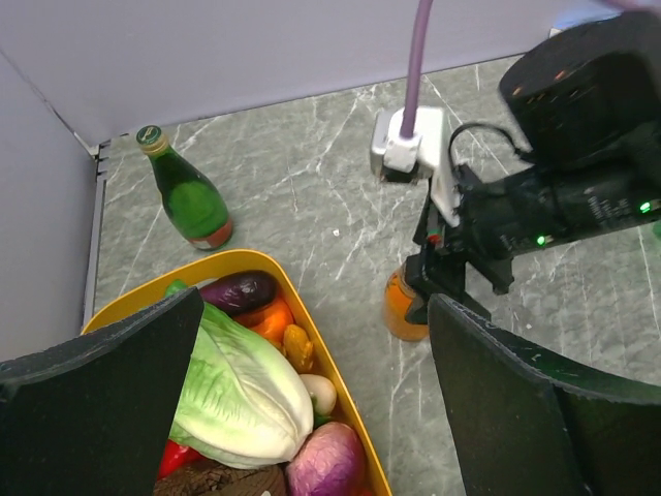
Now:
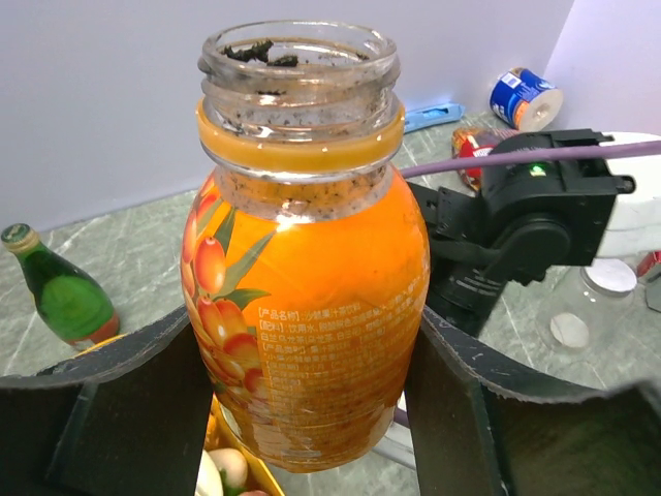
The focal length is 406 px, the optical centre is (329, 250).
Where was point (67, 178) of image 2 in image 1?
[195, 72]
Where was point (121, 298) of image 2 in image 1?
[235, 202]
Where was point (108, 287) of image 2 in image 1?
[224, 190]
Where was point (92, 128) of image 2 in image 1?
[221, 20]
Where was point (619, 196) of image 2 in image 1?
out of view
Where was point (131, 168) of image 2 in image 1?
[255, 67]
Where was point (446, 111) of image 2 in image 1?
hidden
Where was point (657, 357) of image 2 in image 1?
out of view
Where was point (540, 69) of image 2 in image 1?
out of view
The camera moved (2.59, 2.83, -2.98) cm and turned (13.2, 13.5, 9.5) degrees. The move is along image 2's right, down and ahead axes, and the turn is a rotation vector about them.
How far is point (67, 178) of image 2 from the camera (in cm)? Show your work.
Same point in image 1: (195, 72)
Lens distortion: small
Without the rotation = (195, 72) rotated by (-13.2, -13.5, -9.5) degrees = (69, 194)
Parallax in y = 194 − 178 = 16 px
Pixels from centre = 194 − 250 = -56 px
Depth = (focal length × move down − pixels from centre × move ahead) ÷ parallax = (406 × 2.83 − (-56) × (-2.98)) ÷ 16 = (1148.98 − 166.88) ÷ 16 = 982.1 ÷ 16 = 61.4 cm
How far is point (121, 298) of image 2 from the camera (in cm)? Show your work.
Same point in image 1: (235, 202)
Lens distortion: small
Without the rotation = (235, 202) rotated by (-13.2, -13.5, -9.5) degrees = (126, 322)
Parallax in y = 322 − 298 = 24 px
Pixels from centre = 322 − 250 = 72 px
Depth = (focal length × move down − pixels from centre × move ahead) ÷ parallax = (406 × 2.83 − 72 × (-2.98)) ÷ 24 = (1148.98 − (-214.56)) ÷ 24 = 1363.54 ÷ 24 = 56.8 cm
